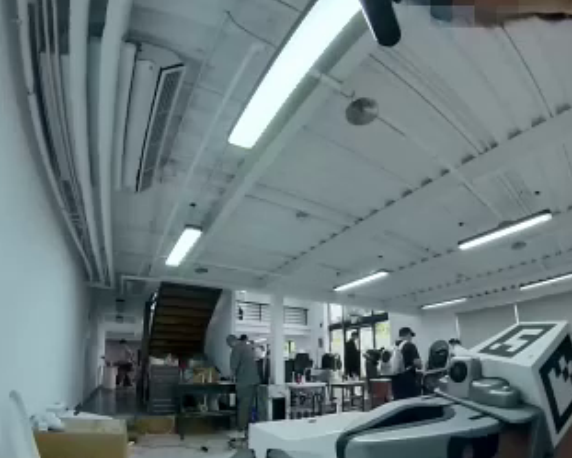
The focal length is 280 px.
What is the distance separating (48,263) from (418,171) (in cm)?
382.0

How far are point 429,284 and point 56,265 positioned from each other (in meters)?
6.564

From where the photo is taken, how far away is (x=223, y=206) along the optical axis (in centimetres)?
301.2

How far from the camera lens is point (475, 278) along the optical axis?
211.69 inches

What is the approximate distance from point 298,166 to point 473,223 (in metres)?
2.692

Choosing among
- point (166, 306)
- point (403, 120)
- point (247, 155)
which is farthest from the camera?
point (166, 306)

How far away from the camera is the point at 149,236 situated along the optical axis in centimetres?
374.8

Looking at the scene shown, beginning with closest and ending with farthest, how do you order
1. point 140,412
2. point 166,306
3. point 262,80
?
1. point 262,80
2. point 140,412
3. point 166,306

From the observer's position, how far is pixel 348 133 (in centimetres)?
240.4

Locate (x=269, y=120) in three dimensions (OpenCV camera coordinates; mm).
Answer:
(-97, -707, 1830)

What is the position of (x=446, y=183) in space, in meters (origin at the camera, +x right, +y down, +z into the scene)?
(1.677, -0.551, 2.855)

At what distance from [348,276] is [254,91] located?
4.241 m

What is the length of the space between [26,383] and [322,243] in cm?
397.8

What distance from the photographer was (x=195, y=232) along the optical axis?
3.069 metres

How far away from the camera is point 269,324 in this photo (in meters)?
4.863

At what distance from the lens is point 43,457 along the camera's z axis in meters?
0.997

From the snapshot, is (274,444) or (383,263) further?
(383,263)

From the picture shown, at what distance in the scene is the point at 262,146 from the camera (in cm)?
230.6

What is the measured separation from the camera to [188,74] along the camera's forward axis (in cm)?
181.7

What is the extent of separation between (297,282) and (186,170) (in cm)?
322.6

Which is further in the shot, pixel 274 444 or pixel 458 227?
pixel 458 227

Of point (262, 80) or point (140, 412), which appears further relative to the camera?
point (140, 412)

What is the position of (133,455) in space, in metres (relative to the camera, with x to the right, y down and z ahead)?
(-1.927, 2.740, 2.353)
